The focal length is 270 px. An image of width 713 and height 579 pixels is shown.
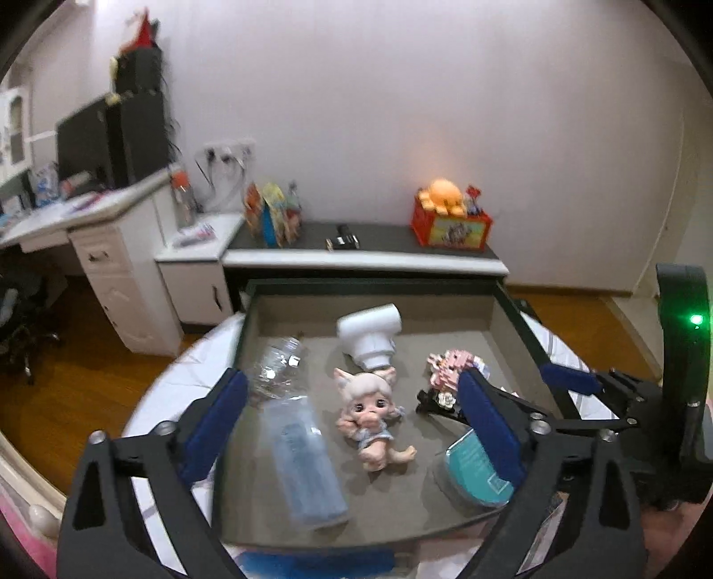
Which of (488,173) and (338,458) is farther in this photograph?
(488,173)

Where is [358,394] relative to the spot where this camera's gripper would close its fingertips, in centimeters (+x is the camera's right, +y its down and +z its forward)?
(0.6, 3.7, 5.5)

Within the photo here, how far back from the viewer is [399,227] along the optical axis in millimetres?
1248

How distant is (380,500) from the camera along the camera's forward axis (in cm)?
15.9

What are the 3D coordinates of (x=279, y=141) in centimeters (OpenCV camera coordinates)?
(-29.7, -64.1, 101.1)

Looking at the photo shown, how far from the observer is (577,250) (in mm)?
1418

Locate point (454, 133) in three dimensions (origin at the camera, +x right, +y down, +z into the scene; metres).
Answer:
(0.468, -0.715, 1.018)

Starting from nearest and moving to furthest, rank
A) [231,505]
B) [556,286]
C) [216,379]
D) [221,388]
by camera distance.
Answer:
1. [221,388]
2. [231,505]
3. [216,379]
4. [556,286]

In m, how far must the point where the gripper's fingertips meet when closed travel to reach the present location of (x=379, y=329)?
0.107

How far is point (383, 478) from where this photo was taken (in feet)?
0.569

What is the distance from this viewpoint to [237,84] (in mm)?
826

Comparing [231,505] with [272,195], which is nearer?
[231,505]

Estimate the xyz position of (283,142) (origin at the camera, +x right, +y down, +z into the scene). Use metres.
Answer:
(-0.280, -0.639, 1.014)

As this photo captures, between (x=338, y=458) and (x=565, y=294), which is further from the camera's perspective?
(x=565, y=294)

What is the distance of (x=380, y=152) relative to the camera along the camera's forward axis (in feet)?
3.526

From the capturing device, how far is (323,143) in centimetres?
103.5

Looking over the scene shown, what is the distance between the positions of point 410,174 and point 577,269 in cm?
151.8

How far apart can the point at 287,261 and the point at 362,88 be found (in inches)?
30.50

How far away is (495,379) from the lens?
249mm

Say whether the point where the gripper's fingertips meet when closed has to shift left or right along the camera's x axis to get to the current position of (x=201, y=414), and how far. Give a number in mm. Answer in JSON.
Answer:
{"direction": "left", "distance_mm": 48}

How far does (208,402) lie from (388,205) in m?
1.251

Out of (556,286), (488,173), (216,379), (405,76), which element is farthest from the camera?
(556,286)

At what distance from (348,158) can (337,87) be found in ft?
1.059

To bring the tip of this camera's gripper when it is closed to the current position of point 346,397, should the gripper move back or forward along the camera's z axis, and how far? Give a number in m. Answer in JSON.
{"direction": "forward", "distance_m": 0.061}

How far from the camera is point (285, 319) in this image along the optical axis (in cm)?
28.3

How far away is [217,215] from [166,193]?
0.926 ft

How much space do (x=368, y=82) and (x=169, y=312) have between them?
1.288 metres
